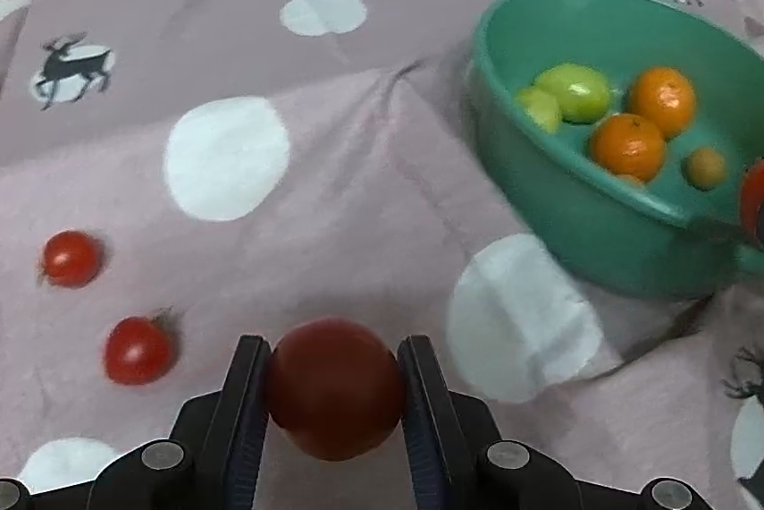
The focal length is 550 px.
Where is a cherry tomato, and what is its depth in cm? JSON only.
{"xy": [332, 378], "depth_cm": 10.4}
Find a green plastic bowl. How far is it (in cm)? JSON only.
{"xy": [670, 241], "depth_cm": 18.6}
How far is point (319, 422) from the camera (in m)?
0.102
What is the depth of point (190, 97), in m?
0.340
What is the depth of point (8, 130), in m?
0.317
